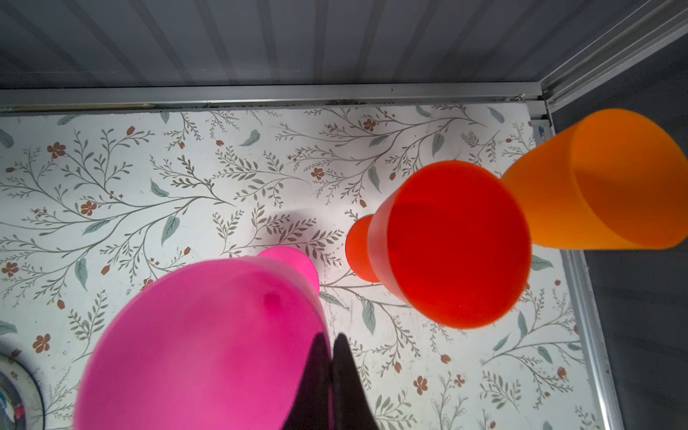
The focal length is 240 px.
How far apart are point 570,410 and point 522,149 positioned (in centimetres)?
30.1

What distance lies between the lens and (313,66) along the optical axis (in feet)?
1.018

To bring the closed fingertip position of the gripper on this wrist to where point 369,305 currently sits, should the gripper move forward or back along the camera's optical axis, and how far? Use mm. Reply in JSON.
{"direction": "forward", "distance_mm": 186}

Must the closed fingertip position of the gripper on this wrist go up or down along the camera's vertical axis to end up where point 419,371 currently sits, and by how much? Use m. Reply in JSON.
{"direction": "down", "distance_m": 0.122}

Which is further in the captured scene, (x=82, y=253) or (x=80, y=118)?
(x=80, y=118)

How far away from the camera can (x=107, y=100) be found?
0.306 meters

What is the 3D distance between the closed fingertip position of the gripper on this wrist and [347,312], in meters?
0.193

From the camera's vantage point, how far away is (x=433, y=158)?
0.317 m

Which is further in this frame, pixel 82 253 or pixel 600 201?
pixel 82 253

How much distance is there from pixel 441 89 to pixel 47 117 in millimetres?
499

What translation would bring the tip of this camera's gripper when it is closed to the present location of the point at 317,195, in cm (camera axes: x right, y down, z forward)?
(-1.6, -6.6, 20.1)

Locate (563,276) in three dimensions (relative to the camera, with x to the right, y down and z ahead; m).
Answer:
(0.295, 0.079, 0.306)

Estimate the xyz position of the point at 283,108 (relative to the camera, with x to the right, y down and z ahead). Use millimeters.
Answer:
(-61, -122, 311)

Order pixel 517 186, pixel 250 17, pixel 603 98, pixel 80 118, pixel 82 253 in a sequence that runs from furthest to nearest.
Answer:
pixel 603 98
pixel 80 118
pixel 82 253
pixel 250 17
pixel 517 186

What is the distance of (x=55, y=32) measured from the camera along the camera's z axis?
240mm

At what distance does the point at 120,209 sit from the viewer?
0.272 metres

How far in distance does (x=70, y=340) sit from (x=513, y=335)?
1.604ft

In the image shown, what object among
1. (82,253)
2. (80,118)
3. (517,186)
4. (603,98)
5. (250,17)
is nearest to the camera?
(517,186)

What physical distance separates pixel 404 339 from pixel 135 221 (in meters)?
0.330

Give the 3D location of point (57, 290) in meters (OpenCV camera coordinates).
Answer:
(-0.289, 0.080, 0.254)

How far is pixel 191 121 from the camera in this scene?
0.296 m

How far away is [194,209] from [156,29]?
0.580ft

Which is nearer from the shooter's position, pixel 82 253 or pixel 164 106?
pixel 82 253

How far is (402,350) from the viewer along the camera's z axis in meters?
0.275

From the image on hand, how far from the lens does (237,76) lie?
0.315m

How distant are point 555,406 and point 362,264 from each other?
0.888 feet

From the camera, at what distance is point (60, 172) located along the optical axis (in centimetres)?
27.3
